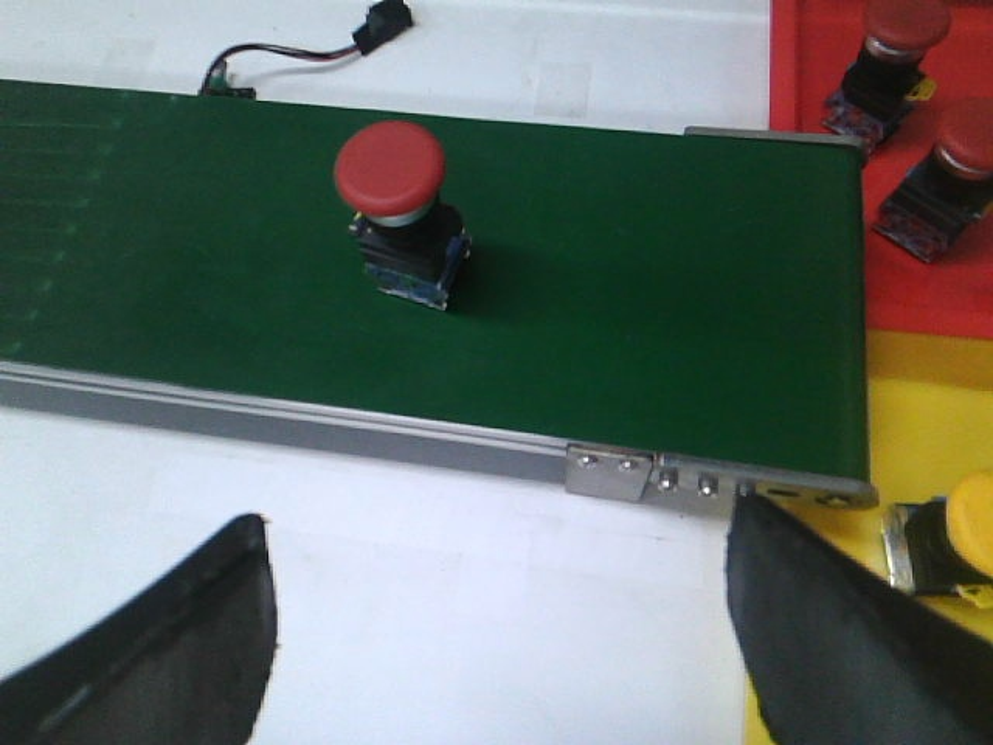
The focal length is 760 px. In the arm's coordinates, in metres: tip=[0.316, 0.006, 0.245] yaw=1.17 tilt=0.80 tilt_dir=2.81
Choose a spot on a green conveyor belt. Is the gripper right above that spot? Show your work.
Green conveyor belt: pixel (660, 286)
Going straight down, the gripper lands at: (549, 664)
Gap right in the picture ≈ 0.053 m
Gap up in the picture ≈ 0.139 m
Picture right, in the arm's axes = (cos(yaw), sin(yaw)) = (cos(1.17), sin(1.17)) = (0.390, 0.921)
Picture up, in the arm's axes = (-sin(yaw), cos(yaw)) = (-0.921, 0.390)
Move = gap right × picture right + gap up × picture up = 0.053 × (0.390, 0.921) + 0.139 × (-0.921, 0.390) = (-0.107, 0.103) m
Target = tip + move = (0.316, 0.006) + (-0.107, 0.103) = (0.209, 0.109) m
Length of the move = √((-0.107)² + 0.103²) = 0.149 m
Lined up (within 0.02 m)? 0.149 ≥ 0.02, so no
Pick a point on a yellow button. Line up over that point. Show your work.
Yellow button: pixel (970, 503)
Going straight down, the gripper lands at: (549, 664)
Gap right in the picture ≈ 0.148 m
Gap up in the picture ≈ 0.044 m
Picture right, in the arm's axes = (cos(yaw), sin(yaw)) = (cos(1.17), sin(1.17)) = (0.390, 0.921)
Picture up, in the arm's axes = (-sin(yaw), cos(yaw)) = (-0.921, 0.390)
Move = gap right × picture right + gap up × picture up = 0.148 × (0.390, 0.921) + 0.044 × (-0.921, 0.390) = (0.017, 0.153) m
Target = tip + move = (0.316, 0.006) + (0.017, 0.153) = (0.333, 0.159) m
Length of the move = √(0.017² + 0.153²) = 0.154 m
Lined up before the move (within 0.02 m)? 0.154 ≥ 0.02, so no
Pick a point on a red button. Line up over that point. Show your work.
Red button: pixel (391, 163)
Going straight down, the gripper lands at: (549, 664)
Gap right in the picture ≈ -0.044 m
Gap up in the picture ≈ 0.149 m
Picture right, in the arm's axes = (cos(yaw), sin(yaw)) = (cos(1.17), sin(1.17)) = (0.390, 0.921)
Picture up, in the arm's axes = (-sin(yaw), cos(yaw)) = (-0.921, 0.390)
Move = gap right × picture right + gap up × picture up = -0.044 × (0.390, 0.921) + 0.149 × (-0.921, 0.390) = (-0.154, 0.018) m
Target = tip + move = (0.316, 0.006) + (-0.154, 0.018) = (0.162, 0.024) m
Length of the move = √((-0.154)² + 0.018²) = 0.155 m
Lined up before the move (within 0.02 m)? 0.155 ≥ 0.02, so no
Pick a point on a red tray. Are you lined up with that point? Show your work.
Red tray: pixel (942, 295)
Going straight down, the gripper lands at: (549, 664)
Gap right in the picture ≈ 0.197 m
Gap up in the picture ≈ 0.163 m
Picture right, in the arm's axes = (cos(yaw), sin(yaw)) = (cos(1.17), sin(1.17)) = (0.390, 0.921)
Picture up, in the arm's axes = (-sin(yaw), cos(yaw)) = (-0.921, 0.390)
Move = gap right × picture right + gap up × picture up = 0.197 × (0.390, 0.921) + 0.163 × (-0.921, 0.390) = (-0.073, 0.245) m
Target = tip + move = (0.316, 0.006) + (-0.073, 0.245) = (0.243, 0.251) m
Length of the move = √((-0.073)² + 0.245²) = 0.256 m
Lined up (within 0.02 m)? 0.256 ≥ 0.02, so no
